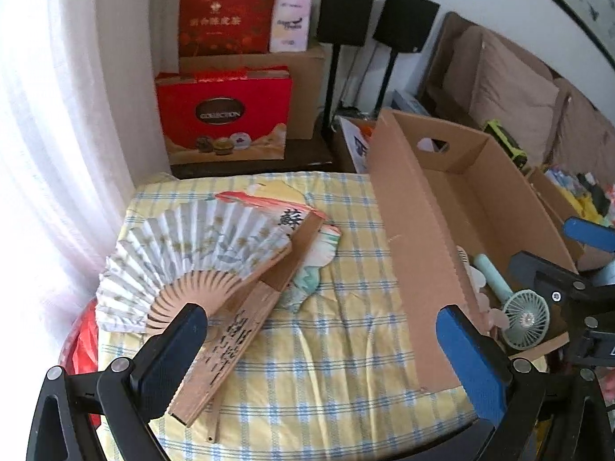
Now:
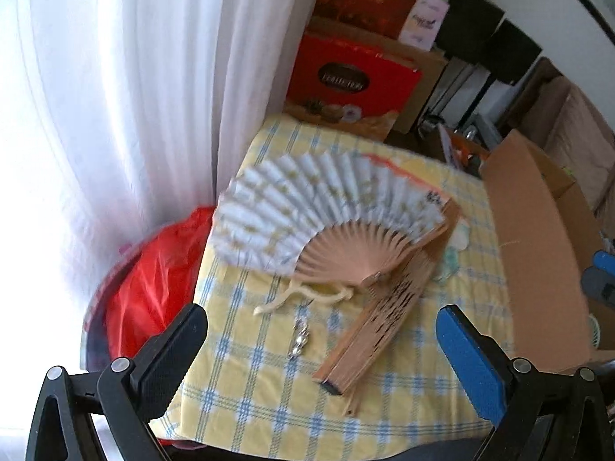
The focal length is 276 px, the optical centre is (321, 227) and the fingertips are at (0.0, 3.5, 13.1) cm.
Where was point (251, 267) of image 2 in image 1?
[119, 330]
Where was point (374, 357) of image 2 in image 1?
[211, 394]
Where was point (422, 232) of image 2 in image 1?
[255, 265]
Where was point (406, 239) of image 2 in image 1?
[235, 277]
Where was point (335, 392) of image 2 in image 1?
[182, 422]
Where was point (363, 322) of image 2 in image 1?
[200, 363]
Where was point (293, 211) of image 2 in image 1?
[144, 275]
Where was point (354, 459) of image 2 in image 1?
out of view
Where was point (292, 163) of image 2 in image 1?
[148, 228]
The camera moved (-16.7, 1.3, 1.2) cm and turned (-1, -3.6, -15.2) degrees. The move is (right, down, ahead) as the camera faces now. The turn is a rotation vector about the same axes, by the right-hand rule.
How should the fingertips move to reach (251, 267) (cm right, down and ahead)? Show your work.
In image 1: (119, 330)
Lens distortion: too large to triangulate
Estimated depth ≈ 22.8 cm
Right of the camera ≈ -5.9 cm
Down from the camera ≈ 3.4 cm
From the fingertips = (right, down, depth) − fingertips = (-5.9, 3.4, 22.8) − (0.0, 3.5, 13.1) = (-5.9, -0.1, 9.7) cm
If I closed now, would that point be between the fingertips? no
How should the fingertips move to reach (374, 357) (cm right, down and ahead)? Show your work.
In image 1: (211, 394)
Lens distortion: too large to triangulate
Estimated depth ≈ 20.2 cm
Right of the camera ≈ 4.3 cm
Down from the camera ≈ 10.5 cm
From the fingertips = (right, down, depth) − fingertips = (4.3, 10.5, 20.2) − (0.0, 3.5, 13.1) = (4.3, 7.0, 7.1) cm
If I closed now, would that point be between the fingertips? no
